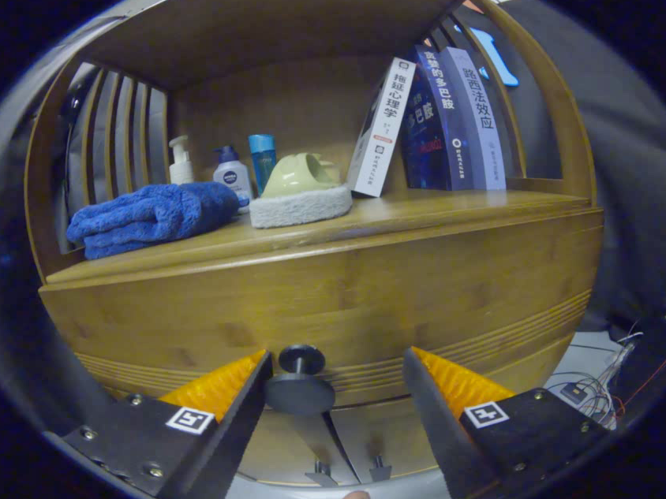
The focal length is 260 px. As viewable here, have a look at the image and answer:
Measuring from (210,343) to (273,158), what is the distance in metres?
0.349

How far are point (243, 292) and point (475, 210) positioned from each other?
0.153 metres

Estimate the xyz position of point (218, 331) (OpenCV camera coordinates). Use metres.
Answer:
(-0.074, 0.060, 0.149)

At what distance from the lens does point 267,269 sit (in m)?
0.139

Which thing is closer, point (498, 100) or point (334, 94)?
point (498, 100)

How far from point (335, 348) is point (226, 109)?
539 mm

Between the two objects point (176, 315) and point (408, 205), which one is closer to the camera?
point (176, 315)

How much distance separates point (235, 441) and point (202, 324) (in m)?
0.098

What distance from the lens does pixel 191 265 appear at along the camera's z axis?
141 millimetres

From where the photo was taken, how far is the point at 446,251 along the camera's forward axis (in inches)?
5.63

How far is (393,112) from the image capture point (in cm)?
28.6

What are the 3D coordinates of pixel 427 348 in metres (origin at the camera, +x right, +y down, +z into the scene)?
(0.065, 0.079, 0.158)

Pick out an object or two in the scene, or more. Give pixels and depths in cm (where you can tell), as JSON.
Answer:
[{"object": "green slipper", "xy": [297, 184], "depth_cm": 17.6}, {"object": "drawer knob", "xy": [301, 380], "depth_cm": 11.3}, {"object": "countertop", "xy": [427, 208]}, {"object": "folded blue towel", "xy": [151, 216], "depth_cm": 18.8}]

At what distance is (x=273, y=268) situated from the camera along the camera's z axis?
0.457 feet

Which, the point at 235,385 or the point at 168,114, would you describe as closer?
the point at 235,385

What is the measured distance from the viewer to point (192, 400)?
80mm

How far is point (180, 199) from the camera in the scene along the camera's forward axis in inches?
7.70

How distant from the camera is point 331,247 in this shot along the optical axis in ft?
0.459
